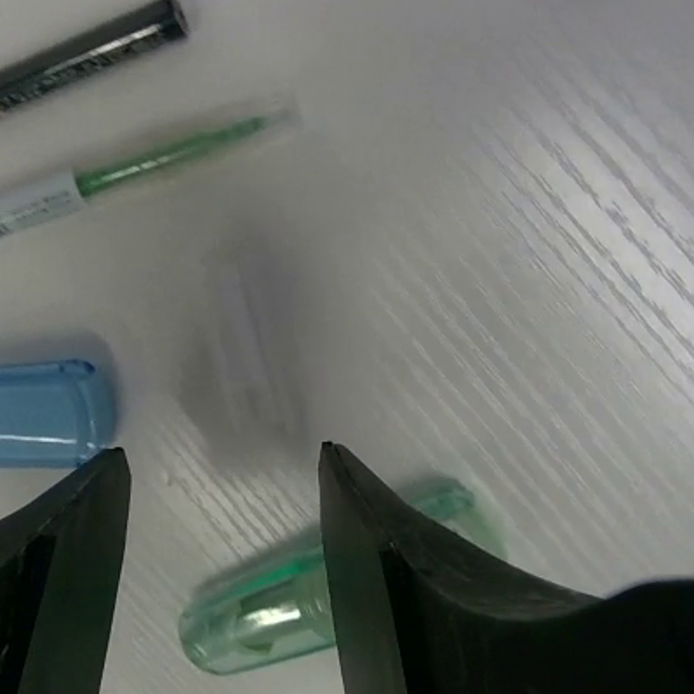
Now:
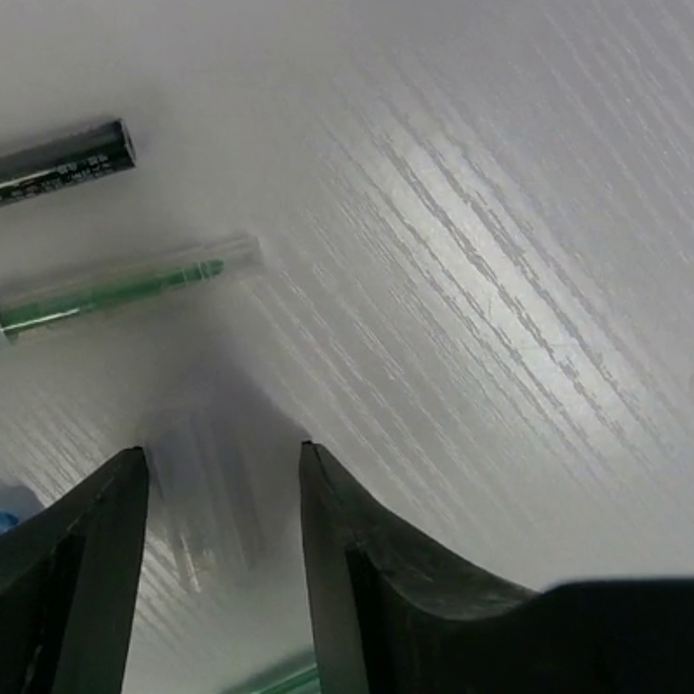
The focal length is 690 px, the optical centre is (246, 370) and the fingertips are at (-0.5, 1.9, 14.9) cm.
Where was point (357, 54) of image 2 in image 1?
out of view
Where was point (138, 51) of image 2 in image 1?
out of view
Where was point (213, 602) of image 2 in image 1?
[261, 457]
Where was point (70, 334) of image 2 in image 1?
[134, 191]
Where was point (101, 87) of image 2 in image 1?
out of view
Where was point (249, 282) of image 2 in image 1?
[289, 137]
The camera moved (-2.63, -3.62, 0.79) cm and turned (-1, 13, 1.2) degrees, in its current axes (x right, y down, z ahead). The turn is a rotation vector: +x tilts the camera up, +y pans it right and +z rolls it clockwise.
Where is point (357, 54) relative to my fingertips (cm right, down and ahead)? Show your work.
Match in image 1: out of view, so can't triangulate
Depth by eye ≈ 13.2 cm
Right of the camera = (x - centre x) × depth / focal length = (357 - 246) × 13.2 / 690 = 2.1 cm
Down from the camera = (y - centre y) × depth / focal length = (54 - 370) × 13.2 / 690 = -6.0 cm
From the fingertips = (right, down, depth) - fingertips = (2.1, -6.0, 13.2) - (-0.5, 1.9, 14.9) = (2.6, -7.9, -1.7) cm
Between the fingers? no
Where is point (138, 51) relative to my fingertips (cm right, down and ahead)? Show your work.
Match in image 1: out of view, so can't triangulate
Depth by eye ≈ 13.1 cm
Right of the camera = (x - centre x) × depth / focal length = (138 - 246) × 13.1 / 690 = -2.1 cm
Down from the camera = (y - centre y) × depth / focal length = (51 - 370) × 13.1 / 690 = -6.1 cm
From the fingertips = (right, down, depth) - fingertips = (-2.1, -6.1, 13.1) - (-0.5, 1.9, 14.9) = (-1.6, -8.0, -1.8) cm
Between the fingers? no
